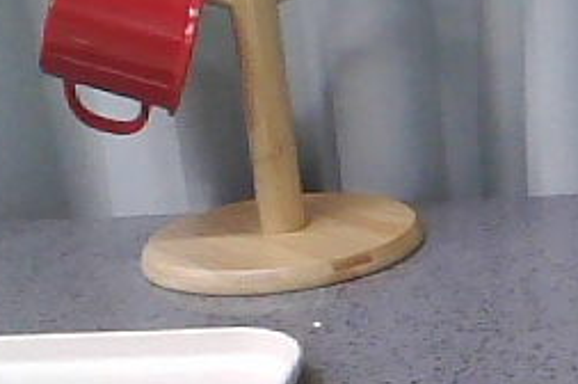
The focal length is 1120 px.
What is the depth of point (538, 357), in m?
0.445
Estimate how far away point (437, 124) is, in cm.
68.3
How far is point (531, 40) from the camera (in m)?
0.657
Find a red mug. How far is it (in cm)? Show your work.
Location: (124, 12)
Endpoints: (43, 26), (190, 60)
Apparent size = √((190 - 43)² + (60 - 26)²) = 151 px
True size ≈ 6.6 cm
Depth = focal length × true size / apparent size = 1120 × 6.6 / 151 = 49.0 cm
